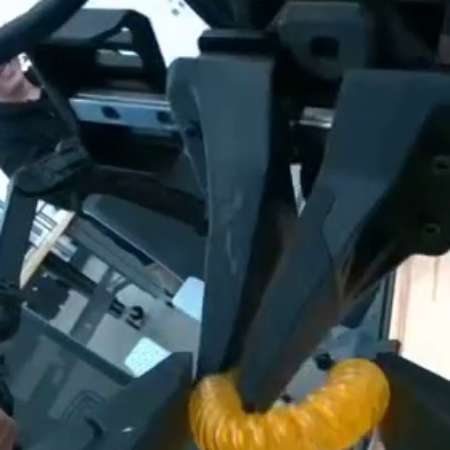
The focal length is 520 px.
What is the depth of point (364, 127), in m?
0.110
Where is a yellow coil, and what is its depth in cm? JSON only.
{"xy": [261, 447], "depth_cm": 8.5}
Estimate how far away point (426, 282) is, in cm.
60.5
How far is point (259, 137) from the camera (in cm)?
11.9
